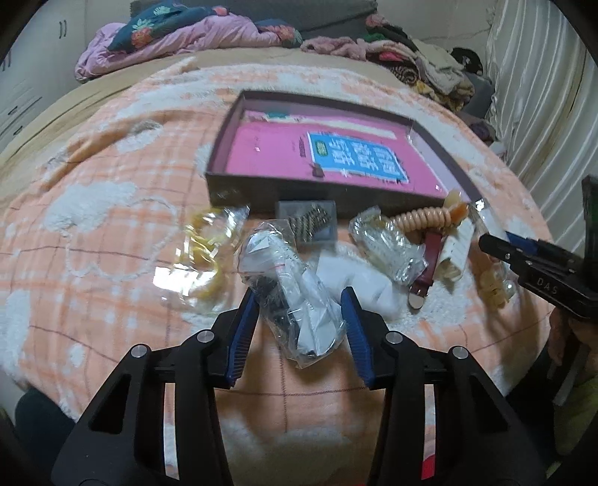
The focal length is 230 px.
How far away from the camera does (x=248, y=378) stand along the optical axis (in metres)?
0.119

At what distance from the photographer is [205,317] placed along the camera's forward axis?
0.135 metres

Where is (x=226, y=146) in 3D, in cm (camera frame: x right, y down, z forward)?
(-7.7, -9.7, 22.4)

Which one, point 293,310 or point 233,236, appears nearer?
point 293,310

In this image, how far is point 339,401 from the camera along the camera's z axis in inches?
4.62

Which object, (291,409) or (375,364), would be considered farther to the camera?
(291,409)

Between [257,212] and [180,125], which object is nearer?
[257,212]

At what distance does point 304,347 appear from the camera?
0.304 ft

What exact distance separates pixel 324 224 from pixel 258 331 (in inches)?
3.51

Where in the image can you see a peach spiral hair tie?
[422,221]

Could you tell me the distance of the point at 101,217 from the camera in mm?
157

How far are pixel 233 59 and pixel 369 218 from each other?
0.938 meters

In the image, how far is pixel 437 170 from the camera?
11.46 inches

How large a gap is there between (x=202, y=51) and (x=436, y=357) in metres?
1.529

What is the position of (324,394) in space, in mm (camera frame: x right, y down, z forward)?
(16, 97, 119)

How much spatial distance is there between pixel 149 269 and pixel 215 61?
928 mm

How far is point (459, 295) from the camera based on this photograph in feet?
0.581

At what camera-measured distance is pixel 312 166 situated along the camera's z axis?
0.784 feet
